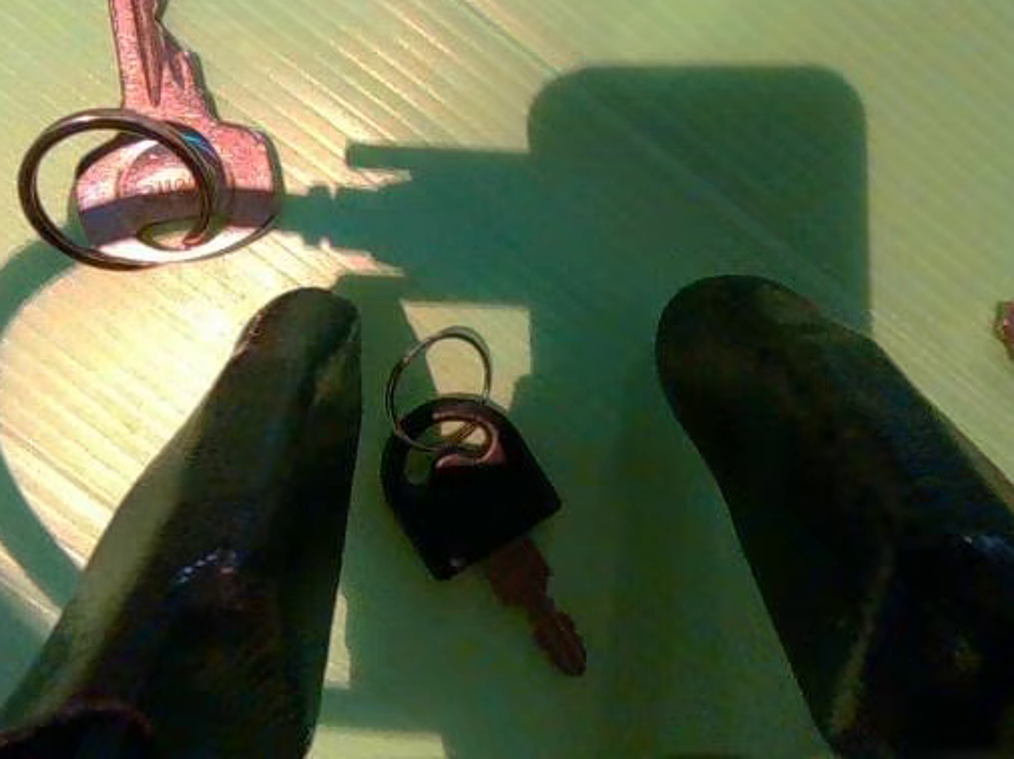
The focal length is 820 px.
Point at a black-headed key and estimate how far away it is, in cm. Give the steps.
Position in the image: (470, 490)
Endpoints: (416, 408), (582, 673)
Size in pixels = sqrt((582 - 416)^2 + (673 - 408)^2) = 313 px
Physical size: about 4.2 cm
Distance from the camera = focal length * physical size / size in pixels = 820 * 4.2 / 313 = 11.0 cm
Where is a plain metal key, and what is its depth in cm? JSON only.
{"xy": [147, 99], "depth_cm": 11.0}
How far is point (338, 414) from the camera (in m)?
0.089
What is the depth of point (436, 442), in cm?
11.1
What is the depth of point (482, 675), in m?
0.111
